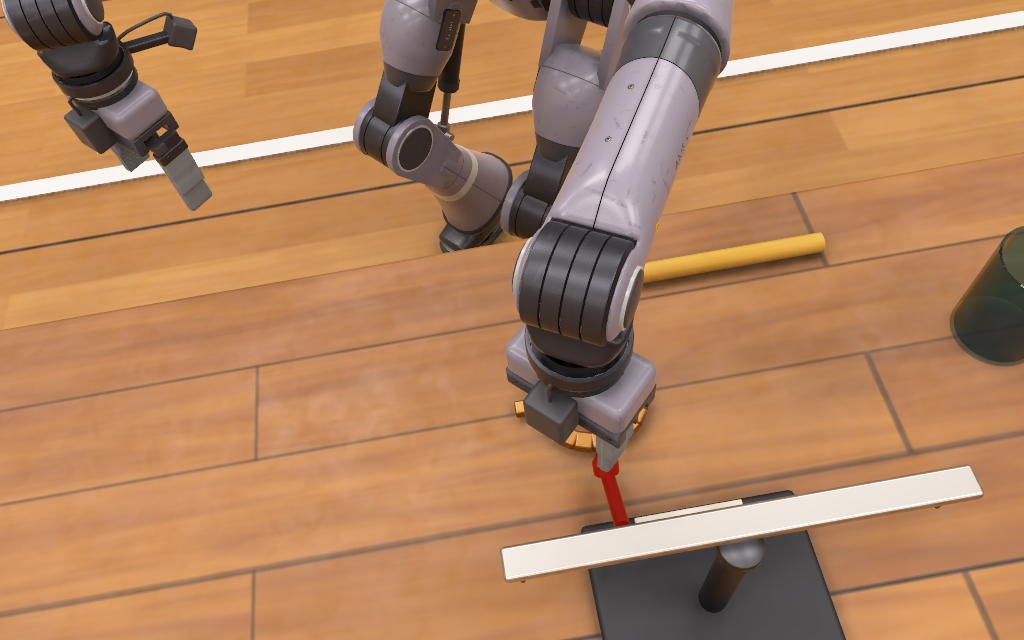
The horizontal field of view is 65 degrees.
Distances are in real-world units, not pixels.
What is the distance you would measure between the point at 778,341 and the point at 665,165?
0.336m

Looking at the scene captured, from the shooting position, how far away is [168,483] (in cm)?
72.9

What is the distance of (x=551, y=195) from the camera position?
48.12 inches

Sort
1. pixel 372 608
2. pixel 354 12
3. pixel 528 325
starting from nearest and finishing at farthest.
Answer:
pixel 528 325
pixel 372 608
pixel 354 12

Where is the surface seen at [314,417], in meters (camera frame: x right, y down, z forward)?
(-0.184, 0.091, 0.752)

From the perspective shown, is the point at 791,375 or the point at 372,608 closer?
the point at 372,608

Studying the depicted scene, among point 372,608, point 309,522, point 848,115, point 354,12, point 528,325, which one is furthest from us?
point 354,12

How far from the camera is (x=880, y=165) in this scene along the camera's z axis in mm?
1800

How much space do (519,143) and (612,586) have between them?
1436 mm

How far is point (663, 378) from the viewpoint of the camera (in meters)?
0.744

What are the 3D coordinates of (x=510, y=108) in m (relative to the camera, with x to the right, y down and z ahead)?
(-0.004, -0.519, 1.979)

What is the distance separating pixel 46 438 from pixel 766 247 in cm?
71.4

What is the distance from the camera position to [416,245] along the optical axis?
1789mm

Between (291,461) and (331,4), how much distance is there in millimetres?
1865

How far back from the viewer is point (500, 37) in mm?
2133

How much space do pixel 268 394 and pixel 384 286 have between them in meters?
0.157

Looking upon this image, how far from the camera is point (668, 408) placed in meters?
0.728

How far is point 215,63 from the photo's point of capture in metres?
2.172

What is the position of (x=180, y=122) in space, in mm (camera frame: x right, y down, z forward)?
(-847, -505, 2061)

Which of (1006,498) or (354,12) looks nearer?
(1006,498)

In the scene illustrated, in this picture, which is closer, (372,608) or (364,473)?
(372,608)

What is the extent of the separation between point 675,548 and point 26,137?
2.171 m

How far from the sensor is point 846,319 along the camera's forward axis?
76.1 cm
